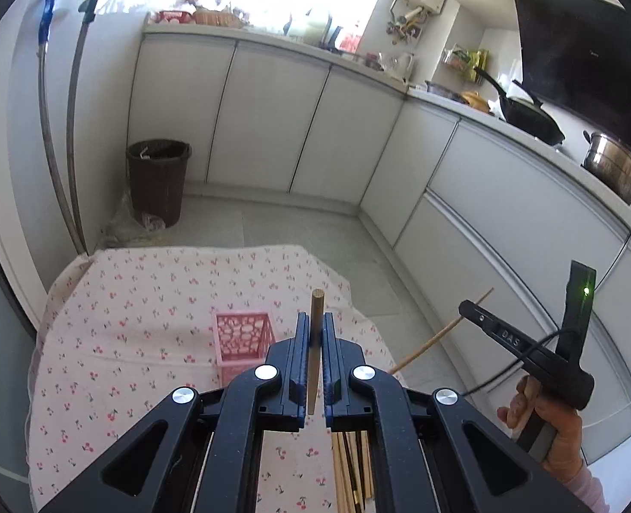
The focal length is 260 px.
Report the point-to-point distance between the pink openwork basket at column 242, row 341 and the cherry-print cloth at column 144, row 302.
A. 35.3 cm
B. 122.9 cm
C. 18.9 cm
D. 65.8 cm
C
Is point column 276, row 37 located more distant from the camera compared to the cherry-print cloth at column 144, row 302?
A. Yes
B. No
A
Point column 500, row 268 is further than the pink openwork basket at column 242, row 341 by how much?
A. 21.1 cm
B. 31.2 cm
B
dist point column 276, row 37 to the brown waste bin at column 158, row 177?
A. 68.5 cm
B. 203.4 cm
C. 39.7 cm
D. 118.0 cm
A
